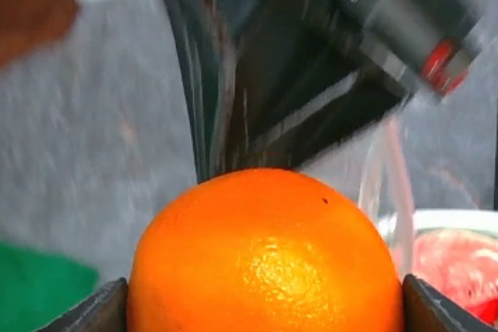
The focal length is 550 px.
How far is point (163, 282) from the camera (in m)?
0.12
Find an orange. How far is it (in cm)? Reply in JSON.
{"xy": [266, 314], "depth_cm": 11.4}
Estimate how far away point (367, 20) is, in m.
0.12
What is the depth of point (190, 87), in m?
0.16
